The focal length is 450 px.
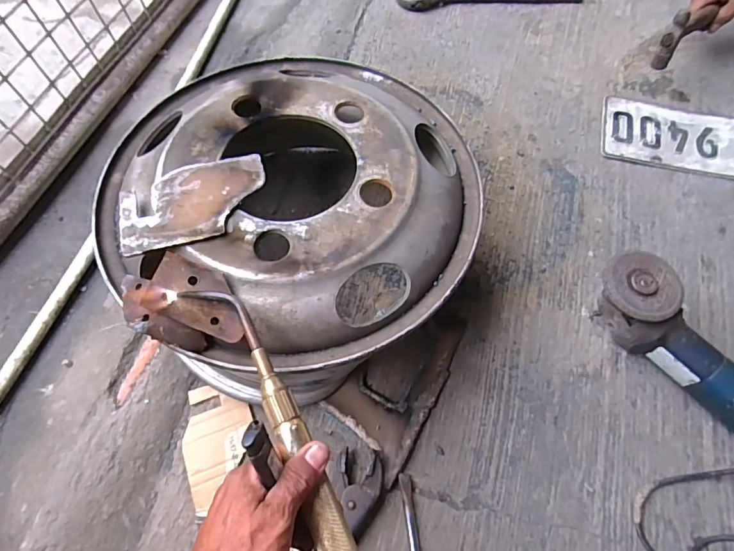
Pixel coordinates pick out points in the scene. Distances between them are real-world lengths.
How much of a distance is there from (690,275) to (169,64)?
3.231 ft

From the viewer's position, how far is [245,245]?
441 millimetres

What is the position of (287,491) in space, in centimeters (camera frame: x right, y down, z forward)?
(-5.5, 15.0, 31.2)

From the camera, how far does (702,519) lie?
0.523 meters

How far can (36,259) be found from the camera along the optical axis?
69.0 centimetres

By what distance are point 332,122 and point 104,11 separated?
0.568 meters

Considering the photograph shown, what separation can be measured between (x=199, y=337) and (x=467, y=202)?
1.068 ft

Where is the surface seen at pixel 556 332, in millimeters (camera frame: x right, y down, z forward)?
(264, 79, 627)

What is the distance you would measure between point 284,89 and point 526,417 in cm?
51.0

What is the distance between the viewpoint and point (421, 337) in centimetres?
61.9

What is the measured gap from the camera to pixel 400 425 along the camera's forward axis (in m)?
0.563

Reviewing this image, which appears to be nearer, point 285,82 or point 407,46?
point 285,82

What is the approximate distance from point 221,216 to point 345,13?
698 mm

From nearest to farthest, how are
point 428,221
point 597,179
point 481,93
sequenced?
point 428,221 → point 597,179 → point 481,93

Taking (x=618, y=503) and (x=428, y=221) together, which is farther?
(x=618, y=503)

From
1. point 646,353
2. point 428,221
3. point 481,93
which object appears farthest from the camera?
point 481,93

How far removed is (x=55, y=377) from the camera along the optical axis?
597 mm

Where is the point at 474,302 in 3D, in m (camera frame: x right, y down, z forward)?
(0.155, 0.038, 0.645)

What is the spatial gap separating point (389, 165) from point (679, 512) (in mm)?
527

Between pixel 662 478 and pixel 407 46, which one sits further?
pixel 407 46

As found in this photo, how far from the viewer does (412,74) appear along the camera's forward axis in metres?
0.871

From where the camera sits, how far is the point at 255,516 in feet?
0.960

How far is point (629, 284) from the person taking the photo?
1.794ft
